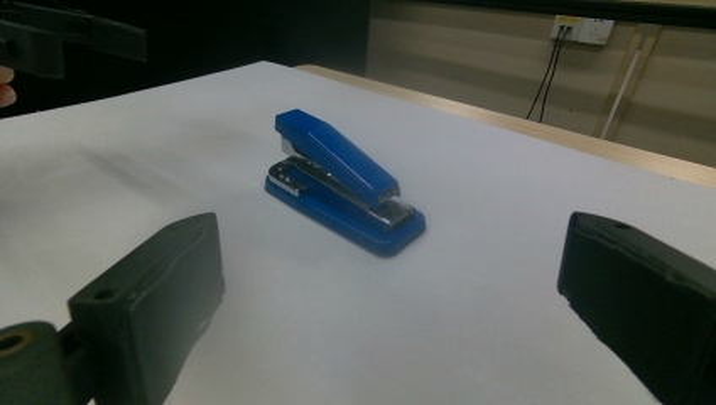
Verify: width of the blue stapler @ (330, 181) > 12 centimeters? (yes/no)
no

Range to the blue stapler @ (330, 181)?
roughly 26.9 centimeters

